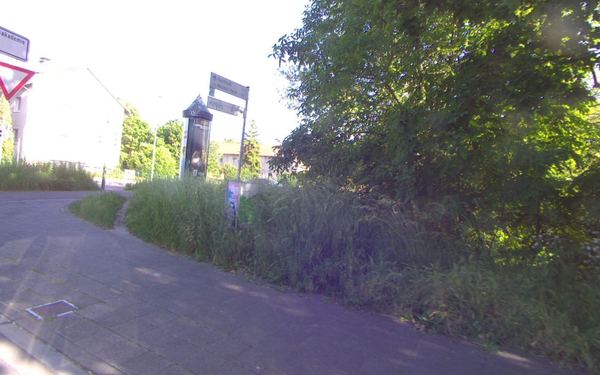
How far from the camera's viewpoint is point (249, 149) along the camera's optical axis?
194ft

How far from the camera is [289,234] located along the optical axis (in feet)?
20.2

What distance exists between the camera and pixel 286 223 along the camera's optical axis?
6.13 m

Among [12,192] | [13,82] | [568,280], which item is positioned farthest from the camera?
[12,192]

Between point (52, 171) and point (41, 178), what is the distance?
34.8 inches

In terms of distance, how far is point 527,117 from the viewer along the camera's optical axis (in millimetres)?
5224

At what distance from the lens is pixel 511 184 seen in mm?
7127

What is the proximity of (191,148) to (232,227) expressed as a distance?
14.5 metres

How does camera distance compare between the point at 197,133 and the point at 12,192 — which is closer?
the point at 12,192

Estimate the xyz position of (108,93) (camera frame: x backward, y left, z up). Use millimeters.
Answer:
(-36891, 20168, 9506)

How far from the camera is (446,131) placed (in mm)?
6086

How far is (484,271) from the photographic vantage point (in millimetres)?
4867

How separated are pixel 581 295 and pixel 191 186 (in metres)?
6.21

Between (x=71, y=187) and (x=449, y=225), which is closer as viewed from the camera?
(x=449, y=225)

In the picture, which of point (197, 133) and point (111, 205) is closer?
point (111, 205)

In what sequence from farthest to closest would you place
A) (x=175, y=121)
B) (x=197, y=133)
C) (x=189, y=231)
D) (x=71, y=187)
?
(x=175, y=121) → (x=197, y=133) → (x=71, y=187) → (x=189, y=231)

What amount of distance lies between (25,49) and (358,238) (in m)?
8.02

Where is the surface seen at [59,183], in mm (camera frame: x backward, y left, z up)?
(-12308, 8476, 120)

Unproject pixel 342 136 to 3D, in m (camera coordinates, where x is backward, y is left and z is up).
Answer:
(-9.71, -1.15, 1.33)

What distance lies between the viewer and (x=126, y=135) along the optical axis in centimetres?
5729

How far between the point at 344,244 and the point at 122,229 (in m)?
5.10

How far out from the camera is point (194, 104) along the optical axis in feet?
64.5

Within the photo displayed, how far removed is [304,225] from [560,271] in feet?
12.6
